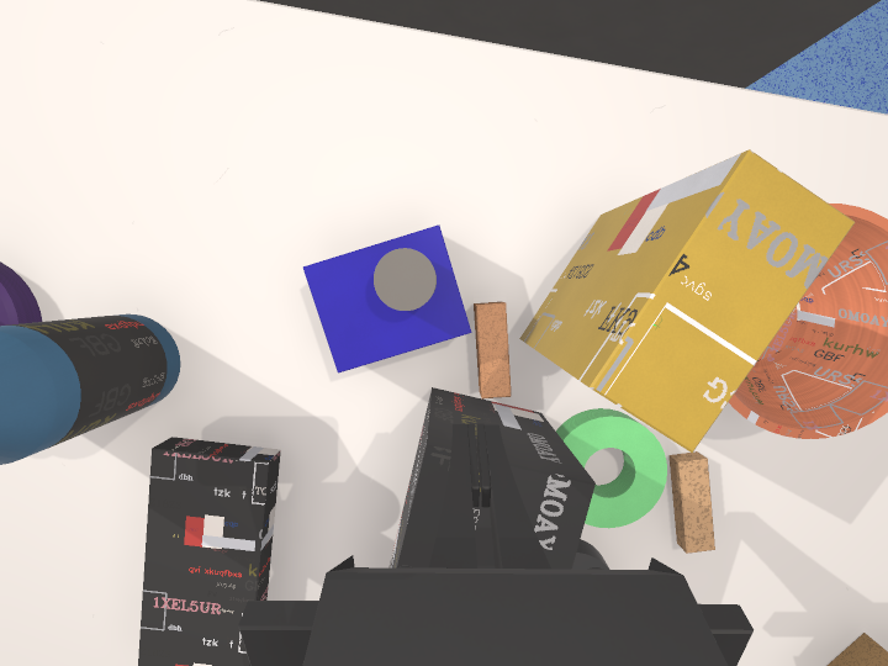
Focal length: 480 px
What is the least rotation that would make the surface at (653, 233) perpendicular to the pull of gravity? 90 deg
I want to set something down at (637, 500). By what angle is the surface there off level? 0 deg
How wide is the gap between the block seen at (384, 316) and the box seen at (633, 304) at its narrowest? 3.4 centimeters
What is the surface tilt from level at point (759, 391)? 61 deg
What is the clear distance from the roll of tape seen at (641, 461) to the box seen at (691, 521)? 1.0 centimeters
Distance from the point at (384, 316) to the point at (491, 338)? 6.7 centimeters
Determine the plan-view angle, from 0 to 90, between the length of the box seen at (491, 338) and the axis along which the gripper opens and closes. 86 deg
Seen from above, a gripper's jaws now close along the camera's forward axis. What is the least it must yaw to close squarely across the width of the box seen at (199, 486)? 83 deg
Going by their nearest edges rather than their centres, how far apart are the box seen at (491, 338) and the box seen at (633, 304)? 1.0 centimeters
